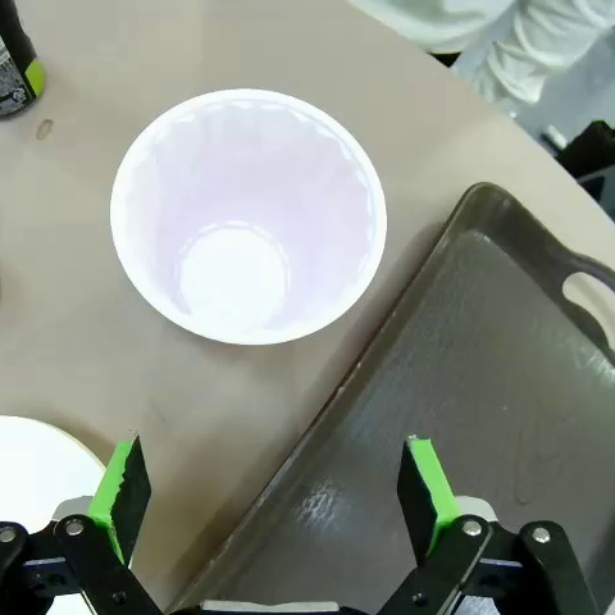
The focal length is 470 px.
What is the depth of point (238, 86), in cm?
27.8
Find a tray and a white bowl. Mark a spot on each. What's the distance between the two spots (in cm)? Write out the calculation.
Tray: pixel (545, 422), depth ~ 26.7 cm
White bowl: pixel (249, 212), depth ~ 23.7 cm
Offset across the image ~ 23.0 cm
Depth offset = 26.7 - 23.7 = 3.0 cm
Distance = sqrt(offset across the image**2 + depth offset**2) = sqrt(23.0**2 + 3.0**2) = 23.2 cm
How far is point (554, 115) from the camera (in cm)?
121.0
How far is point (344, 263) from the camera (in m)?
0.177
